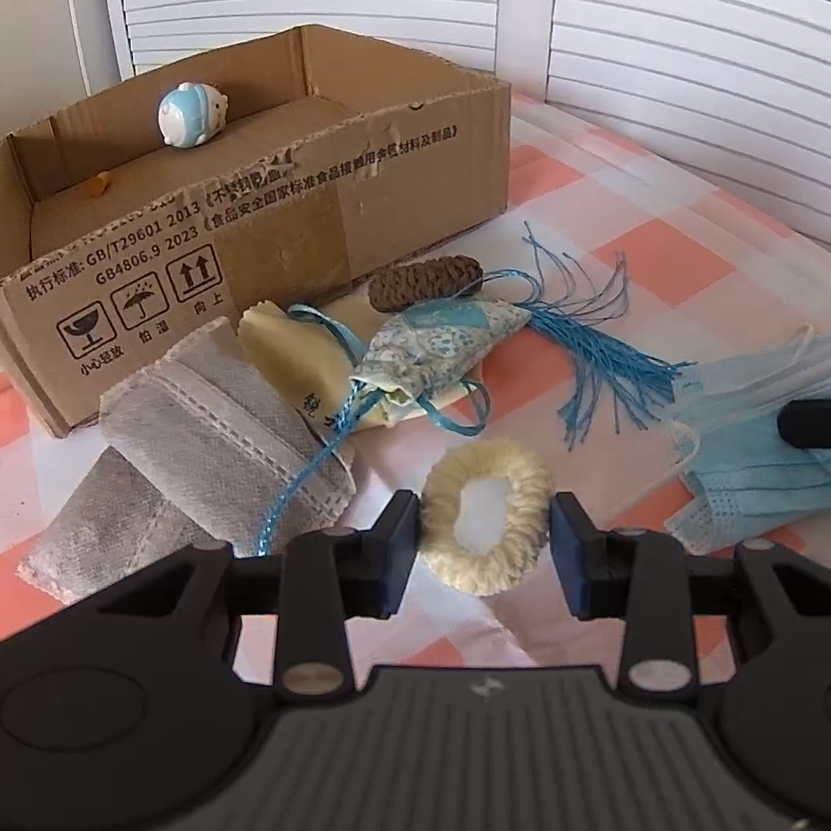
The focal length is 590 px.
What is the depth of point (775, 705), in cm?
5.1
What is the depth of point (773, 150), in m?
0.417
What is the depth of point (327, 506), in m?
0.181
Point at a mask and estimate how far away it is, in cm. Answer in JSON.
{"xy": [750, 482], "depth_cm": 18.7}
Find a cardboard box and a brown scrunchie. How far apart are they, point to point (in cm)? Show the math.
Cardboard box: at (358, 152), depth ≈ 22.5 cm
Brown scrunchie: at (398, 288), depth ≈ 23.5 cm
Difference across the image ≈ 5.8 cm
Depth difference = 23.5 - 22.5 = 1.0 cm
Distance = √(difference across the image² + depth difference²) = √(5.8² + 1.0²) = 5.9 cm
